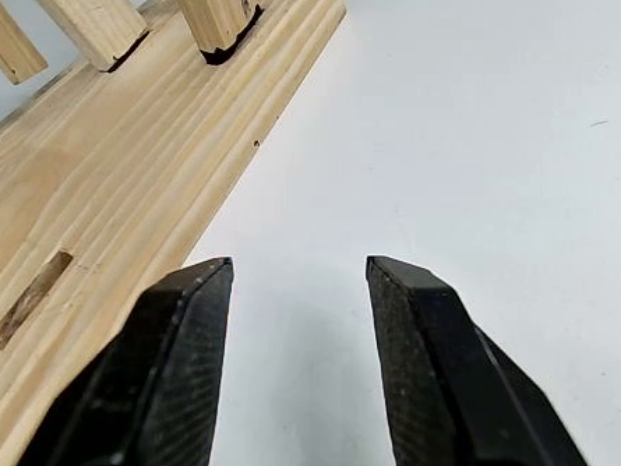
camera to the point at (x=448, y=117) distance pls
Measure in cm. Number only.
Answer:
17.0
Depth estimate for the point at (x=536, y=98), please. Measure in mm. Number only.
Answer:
160
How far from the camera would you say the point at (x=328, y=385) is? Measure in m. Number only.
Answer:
0.123
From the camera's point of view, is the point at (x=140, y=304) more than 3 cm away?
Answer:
Yes.
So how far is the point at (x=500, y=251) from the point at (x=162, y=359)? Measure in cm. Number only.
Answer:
10.6
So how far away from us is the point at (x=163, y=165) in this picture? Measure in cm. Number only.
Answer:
18.1
